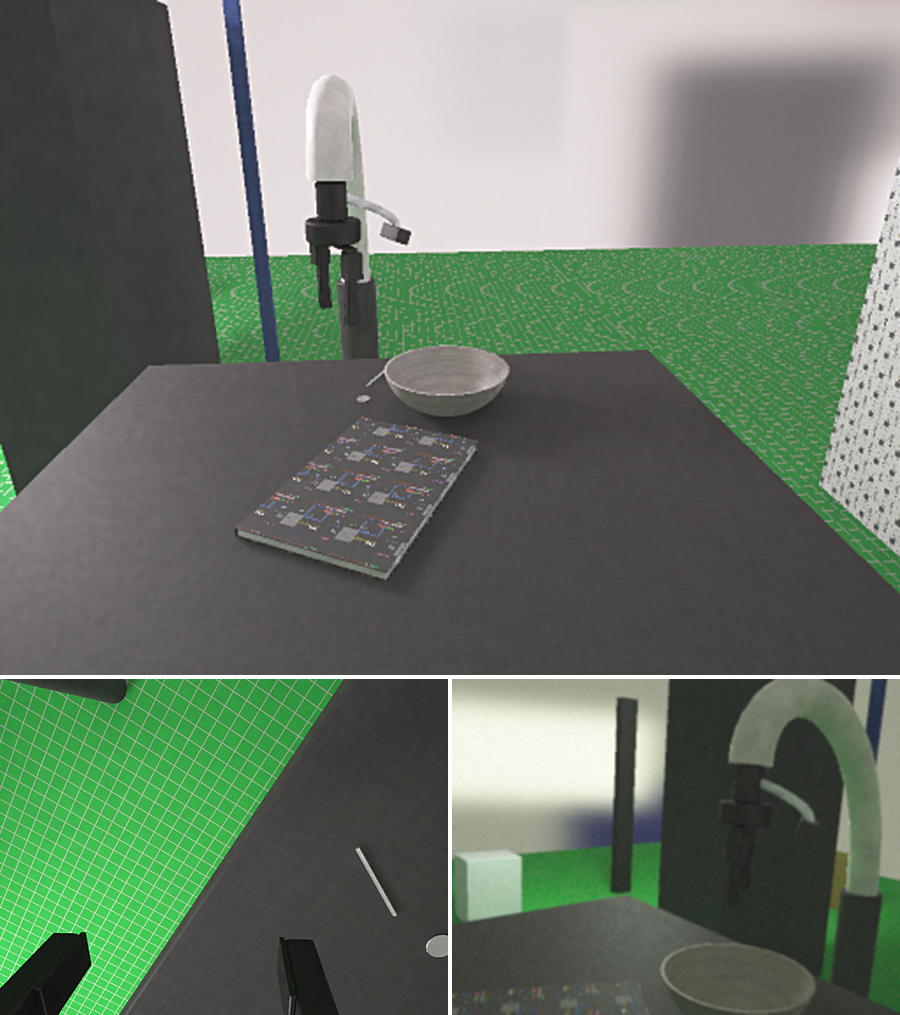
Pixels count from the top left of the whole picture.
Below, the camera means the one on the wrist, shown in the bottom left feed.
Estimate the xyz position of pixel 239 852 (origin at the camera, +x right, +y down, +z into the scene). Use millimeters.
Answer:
(10, 3, 199)

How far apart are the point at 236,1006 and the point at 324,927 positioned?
0.097m

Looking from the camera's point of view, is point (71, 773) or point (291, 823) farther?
point (71, 773)

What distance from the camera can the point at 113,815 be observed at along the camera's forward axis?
101.8cm

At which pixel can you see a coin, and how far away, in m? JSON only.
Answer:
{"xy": [439, 945], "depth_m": 0.209}

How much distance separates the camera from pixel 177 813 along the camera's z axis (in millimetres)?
999

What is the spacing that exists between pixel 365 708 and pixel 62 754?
1.004 meters

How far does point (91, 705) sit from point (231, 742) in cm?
42.5

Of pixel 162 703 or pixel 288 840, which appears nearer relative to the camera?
pixel 288 840

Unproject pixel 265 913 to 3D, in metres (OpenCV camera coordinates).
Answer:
(0.029, 0.045, 0.213)

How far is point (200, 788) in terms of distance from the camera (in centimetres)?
96.5

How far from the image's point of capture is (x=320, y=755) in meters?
0.175

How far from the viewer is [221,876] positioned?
0.206m

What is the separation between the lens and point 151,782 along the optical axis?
0.972 meters

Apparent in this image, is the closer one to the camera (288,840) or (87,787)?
(288,840)

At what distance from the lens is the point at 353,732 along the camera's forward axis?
170 millimetres

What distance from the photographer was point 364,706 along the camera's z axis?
0.165 meters

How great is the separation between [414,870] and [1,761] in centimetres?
117.3
